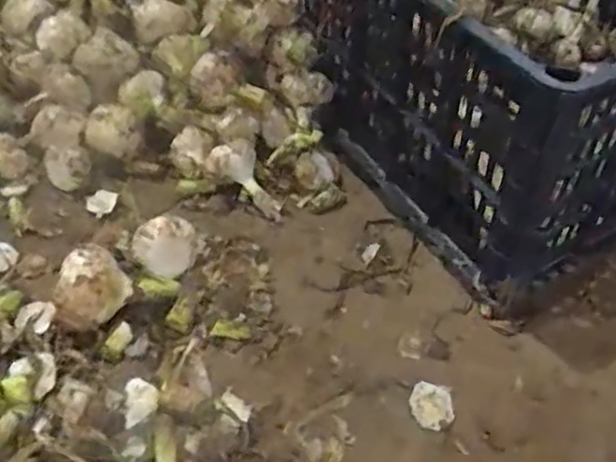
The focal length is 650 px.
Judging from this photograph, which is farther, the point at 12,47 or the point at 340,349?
the point at 12,47

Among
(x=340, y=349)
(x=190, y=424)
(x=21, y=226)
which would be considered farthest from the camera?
(x=21, y=226)

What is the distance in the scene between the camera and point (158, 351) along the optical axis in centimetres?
54.6

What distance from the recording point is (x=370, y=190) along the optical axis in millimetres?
671

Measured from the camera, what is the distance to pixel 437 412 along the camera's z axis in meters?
0.503

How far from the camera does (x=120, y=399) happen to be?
1.695 feet

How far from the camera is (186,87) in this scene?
26.82 inches

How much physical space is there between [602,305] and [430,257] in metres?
0.159

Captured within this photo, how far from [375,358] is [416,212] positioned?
158 millimetres

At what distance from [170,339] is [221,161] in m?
0.179

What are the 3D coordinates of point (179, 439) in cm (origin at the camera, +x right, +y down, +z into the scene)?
(-9.1, 15.0, 48.9)

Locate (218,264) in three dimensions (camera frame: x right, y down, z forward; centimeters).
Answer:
(-8.0, 3.0, 60.9)

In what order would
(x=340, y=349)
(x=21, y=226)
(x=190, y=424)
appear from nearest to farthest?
(x=190, y=424), (x=340, y=349), (x=21, y=226)

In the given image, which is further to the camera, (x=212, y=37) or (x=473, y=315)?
(x=212, y=37)

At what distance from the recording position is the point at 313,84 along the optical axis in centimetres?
66.0

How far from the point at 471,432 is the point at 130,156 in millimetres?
422

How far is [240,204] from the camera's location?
65.1cm

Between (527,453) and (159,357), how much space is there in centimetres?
29.6

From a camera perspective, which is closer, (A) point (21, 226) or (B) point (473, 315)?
(B) point (473, 315)

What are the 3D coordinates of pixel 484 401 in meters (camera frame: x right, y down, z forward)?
(0.140, 0.135, 0.508)

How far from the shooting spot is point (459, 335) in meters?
0.549

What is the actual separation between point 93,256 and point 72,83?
228 mm

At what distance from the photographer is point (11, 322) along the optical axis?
56.5cm
